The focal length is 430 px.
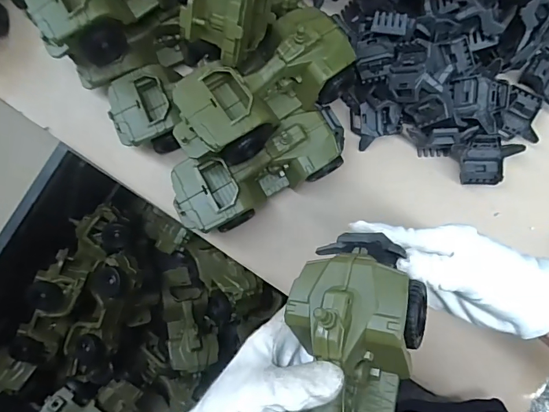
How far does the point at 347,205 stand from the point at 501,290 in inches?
8.32

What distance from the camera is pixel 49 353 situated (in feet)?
2.165

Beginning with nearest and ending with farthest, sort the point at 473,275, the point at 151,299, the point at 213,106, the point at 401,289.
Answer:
the point at 401,289 < the point at 473,275 < the point at 213,106 < the point at 151,299

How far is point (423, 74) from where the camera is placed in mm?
407

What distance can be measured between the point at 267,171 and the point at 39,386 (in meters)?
0.570

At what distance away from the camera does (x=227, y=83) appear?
1.344 ft

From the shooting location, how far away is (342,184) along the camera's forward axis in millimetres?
487

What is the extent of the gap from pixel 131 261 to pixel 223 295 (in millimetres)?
158

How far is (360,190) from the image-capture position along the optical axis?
0.487m

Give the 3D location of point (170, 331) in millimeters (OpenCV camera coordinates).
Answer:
(-179, 216, 728)

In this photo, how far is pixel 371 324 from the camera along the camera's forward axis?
0.258m

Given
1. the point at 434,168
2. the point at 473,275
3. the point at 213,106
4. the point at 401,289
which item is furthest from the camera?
the point at 434,168

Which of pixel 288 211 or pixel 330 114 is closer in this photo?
pixel 330 114

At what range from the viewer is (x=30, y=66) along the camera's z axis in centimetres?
53.4

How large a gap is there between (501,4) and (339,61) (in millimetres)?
185

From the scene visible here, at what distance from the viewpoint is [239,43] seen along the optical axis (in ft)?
1.252

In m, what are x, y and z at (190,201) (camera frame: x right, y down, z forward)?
(-0.087, -0.005, 0.437)

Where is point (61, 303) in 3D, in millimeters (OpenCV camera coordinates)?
(-314, 143, 622)

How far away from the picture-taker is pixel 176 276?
73.4 cm

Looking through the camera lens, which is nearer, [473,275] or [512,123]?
[473,275]

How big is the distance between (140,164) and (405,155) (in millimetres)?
316

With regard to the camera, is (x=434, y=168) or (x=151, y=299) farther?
(x=151, y=299)

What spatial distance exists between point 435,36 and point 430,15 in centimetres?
2.2
